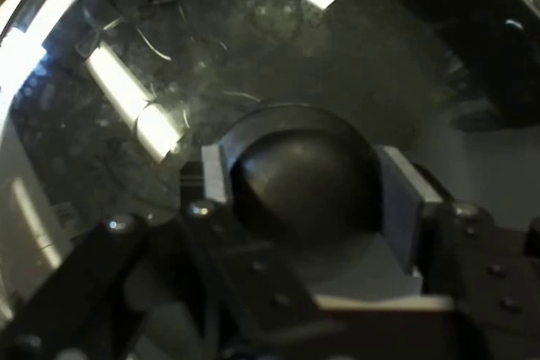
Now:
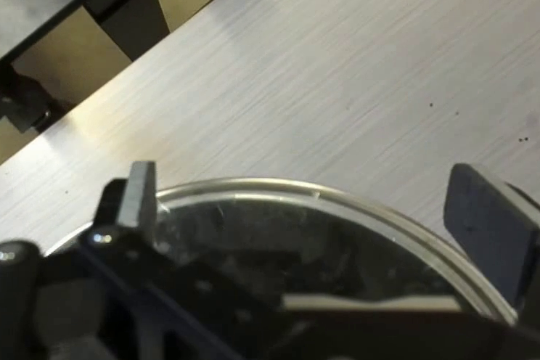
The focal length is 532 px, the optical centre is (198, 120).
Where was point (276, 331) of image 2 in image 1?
on the gripper
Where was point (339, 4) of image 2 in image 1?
out of view
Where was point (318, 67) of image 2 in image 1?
out of view
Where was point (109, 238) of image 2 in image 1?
on the gripper
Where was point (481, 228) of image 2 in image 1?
on the gripper
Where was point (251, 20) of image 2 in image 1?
out of view
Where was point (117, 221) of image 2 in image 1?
on the gripper
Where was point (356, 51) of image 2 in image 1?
out of view
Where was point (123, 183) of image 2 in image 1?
on the gripper
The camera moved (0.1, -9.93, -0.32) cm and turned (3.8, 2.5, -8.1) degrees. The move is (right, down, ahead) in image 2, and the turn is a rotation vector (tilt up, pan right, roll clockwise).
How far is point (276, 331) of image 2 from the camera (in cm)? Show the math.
Same point in image 1: it moves with the camera, so can't triangulate
Estimated depth ≈ 8.2 cm
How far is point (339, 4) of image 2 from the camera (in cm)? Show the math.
Same point in image 1: out of view, so can't triangulate
Estimated depth ≈ 33.5 cm
